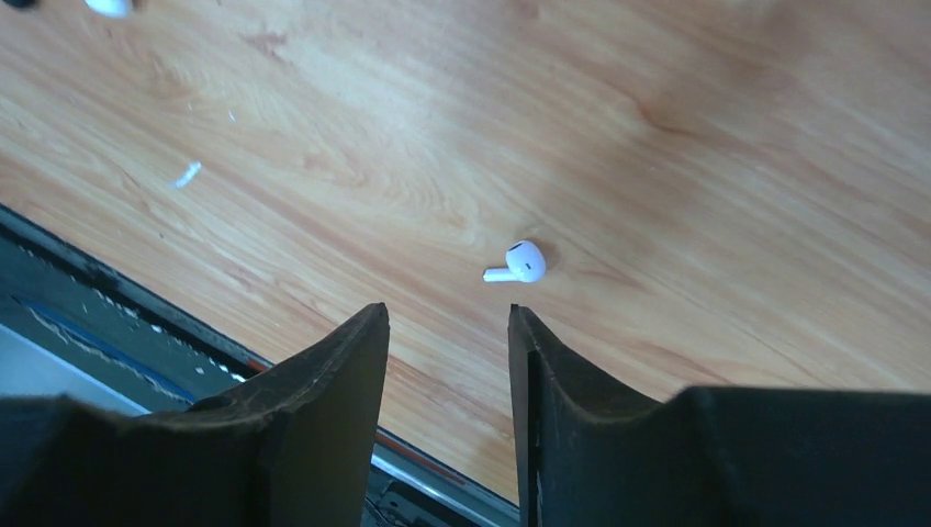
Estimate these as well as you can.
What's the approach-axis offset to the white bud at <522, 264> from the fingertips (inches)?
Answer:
1.8 in.
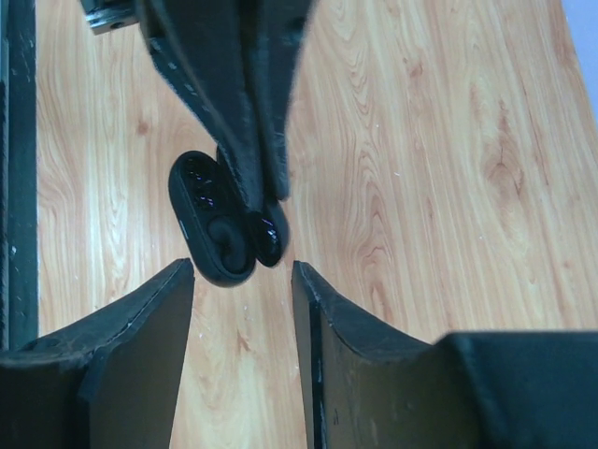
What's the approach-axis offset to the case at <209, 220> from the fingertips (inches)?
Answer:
1.4 in.
